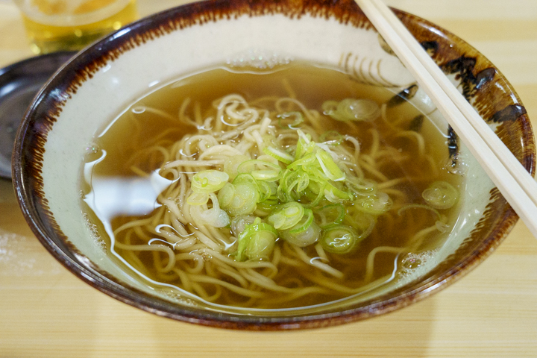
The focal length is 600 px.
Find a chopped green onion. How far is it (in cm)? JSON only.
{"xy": [256, 241], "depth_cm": 20.6}
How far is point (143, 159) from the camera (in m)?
0.244
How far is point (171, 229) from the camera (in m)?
0.221
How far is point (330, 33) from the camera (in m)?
0.264
